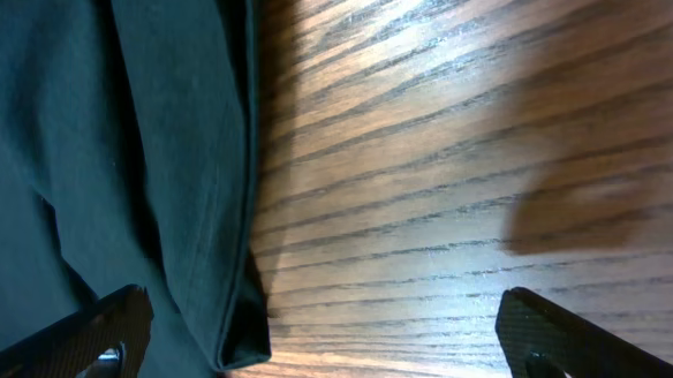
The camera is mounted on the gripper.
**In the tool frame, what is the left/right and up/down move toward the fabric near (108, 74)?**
Left 8cm, then up 5cm

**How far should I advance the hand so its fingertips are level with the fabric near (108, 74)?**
6cm

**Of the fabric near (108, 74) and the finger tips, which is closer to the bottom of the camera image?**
The finger tips

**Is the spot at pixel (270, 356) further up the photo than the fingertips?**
No

